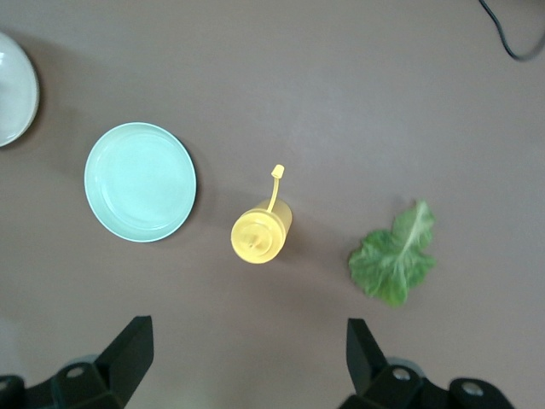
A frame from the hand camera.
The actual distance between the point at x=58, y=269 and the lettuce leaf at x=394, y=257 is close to 60cm.
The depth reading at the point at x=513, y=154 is 48cm.
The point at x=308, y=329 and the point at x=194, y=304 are 20cm apart.
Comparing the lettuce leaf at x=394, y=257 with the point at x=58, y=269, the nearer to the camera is the lettuce leaf at x=394, y=257.
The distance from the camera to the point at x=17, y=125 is 58cm.
